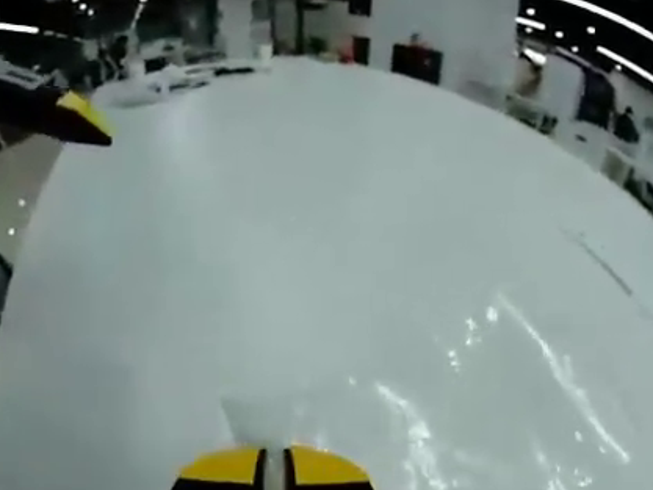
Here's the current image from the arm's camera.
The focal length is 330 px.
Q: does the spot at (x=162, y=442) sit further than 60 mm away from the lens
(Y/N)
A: Y.
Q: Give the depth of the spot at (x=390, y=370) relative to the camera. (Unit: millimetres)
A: 173
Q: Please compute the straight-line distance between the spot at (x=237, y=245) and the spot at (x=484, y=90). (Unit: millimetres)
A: 2538
